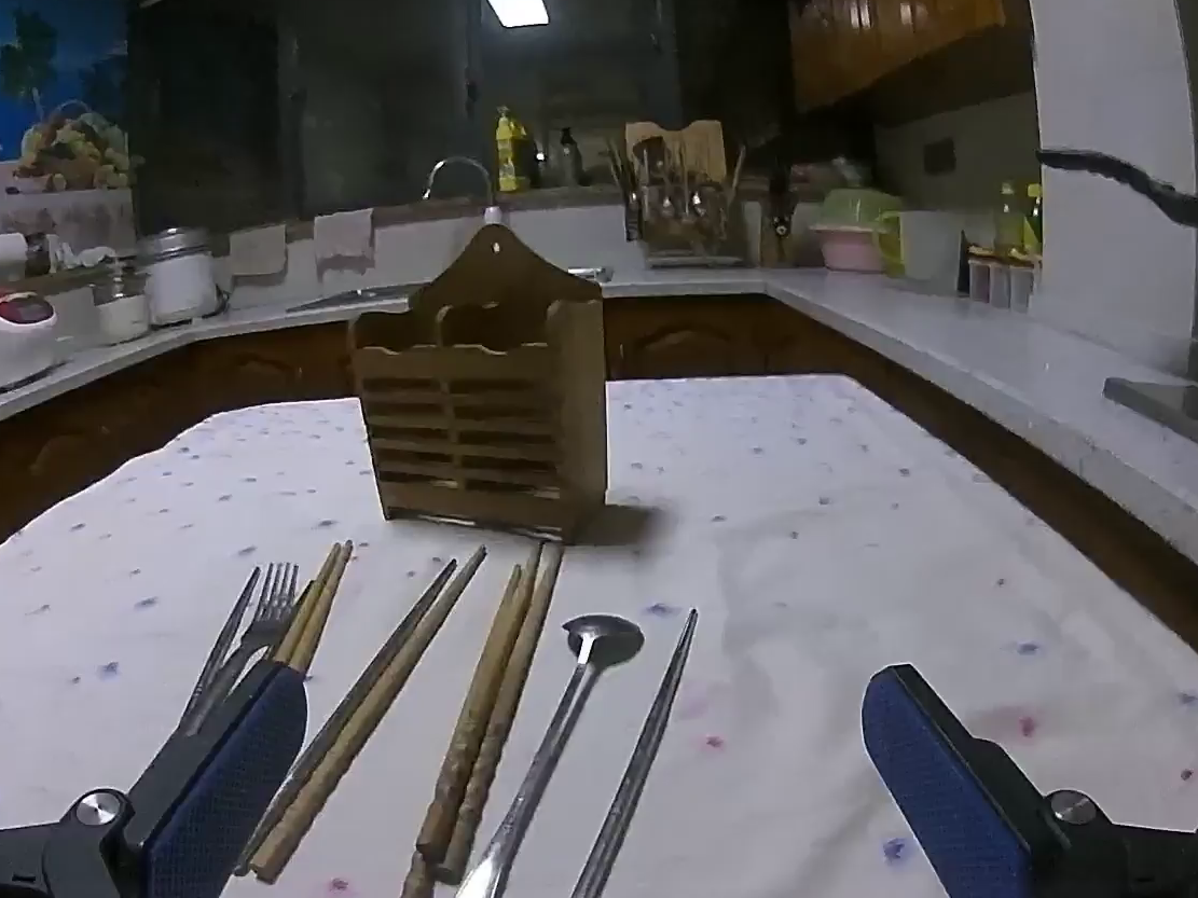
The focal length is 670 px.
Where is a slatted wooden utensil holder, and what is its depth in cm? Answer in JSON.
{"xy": [481, 388], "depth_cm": 36.9}
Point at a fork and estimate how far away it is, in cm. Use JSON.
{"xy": [277, 602], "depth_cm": 33.0}
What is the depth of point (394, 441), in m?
0.408
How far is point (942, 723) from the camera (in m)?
0.083
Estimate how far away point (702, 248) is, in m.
1.696
